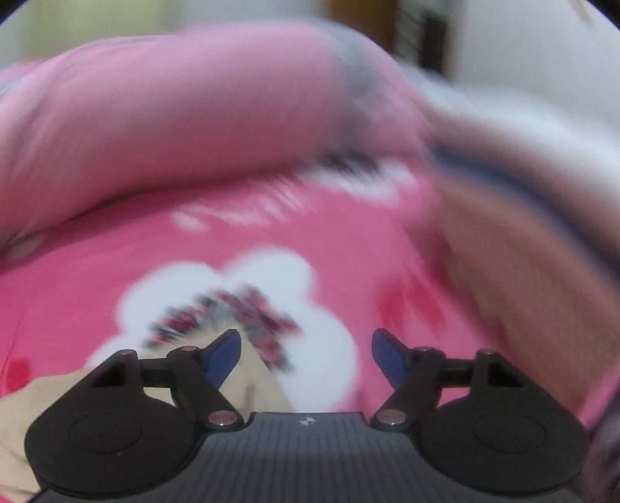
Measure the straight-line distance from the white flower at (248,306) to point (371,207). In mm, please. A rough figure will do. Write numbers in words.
Two hundred twenty-six millimetres.
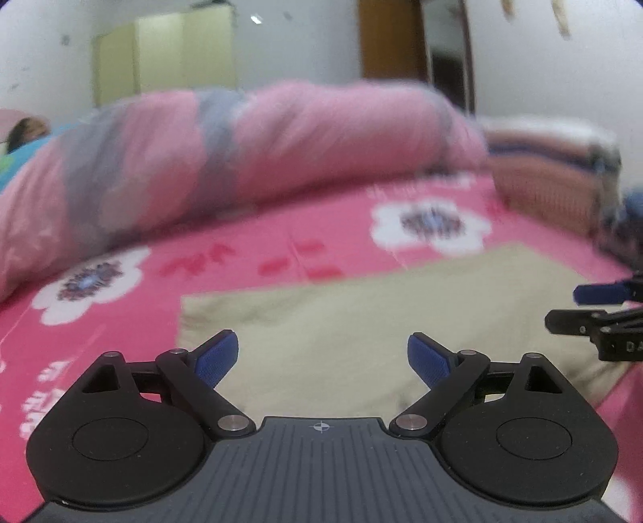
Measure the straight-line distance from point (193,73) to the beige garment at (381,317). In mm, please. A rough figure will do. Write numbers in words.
Two thousand one hundred fifty-seven millimetres.
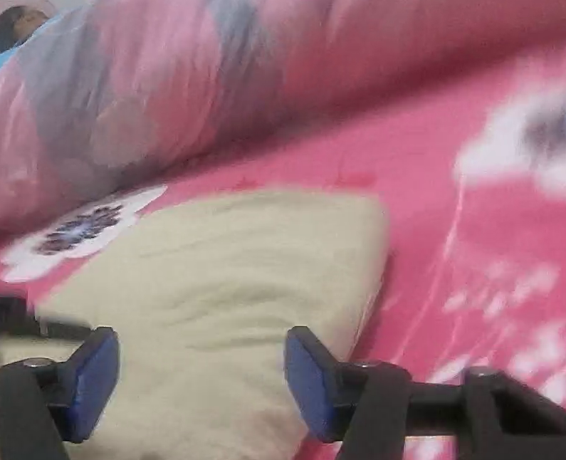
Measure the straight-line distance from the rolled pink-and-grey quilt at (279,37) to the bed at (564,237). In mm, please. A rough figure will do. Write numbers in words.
Four hundred forty-three millimetres.
